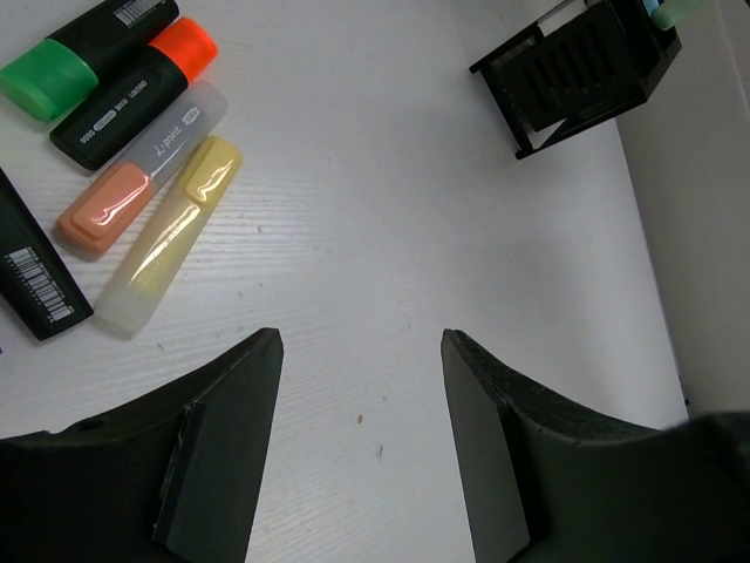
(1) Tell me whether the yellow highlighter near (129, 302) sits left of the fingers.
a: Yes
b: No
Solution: a
